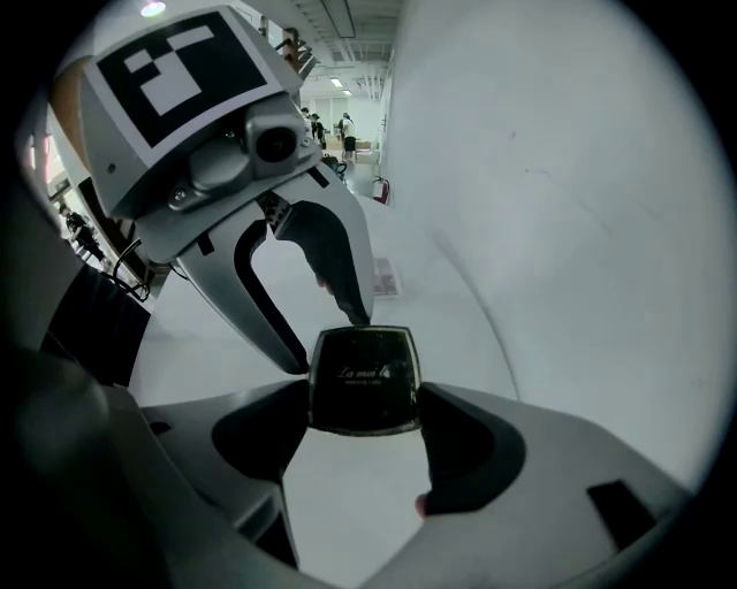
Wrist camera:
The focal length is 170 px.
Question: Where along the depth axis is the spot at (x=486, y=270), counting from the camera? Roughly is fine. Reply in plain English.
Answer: From the lens, the spot at (x=486, y=270) is about 232 mm away.

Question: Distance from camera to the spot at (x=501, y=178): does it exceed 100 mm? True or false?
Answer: True.

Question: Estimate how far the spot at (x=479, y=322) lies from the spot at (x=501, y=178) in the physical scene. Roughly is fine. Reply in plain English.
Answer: distance from the spot at (x=501, y=178) to the spot at (x=479, y=322) is roughly 210 mm

